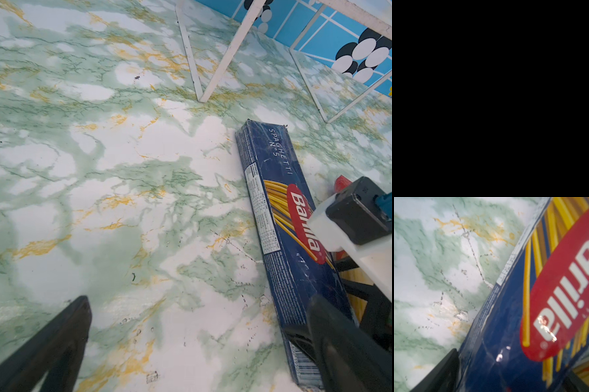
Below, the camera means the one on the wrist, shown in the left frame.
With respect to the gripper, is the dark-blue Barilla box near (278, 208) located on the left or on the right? right
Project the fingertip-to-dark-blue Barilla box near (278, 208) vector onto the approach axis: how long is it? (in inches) 6in
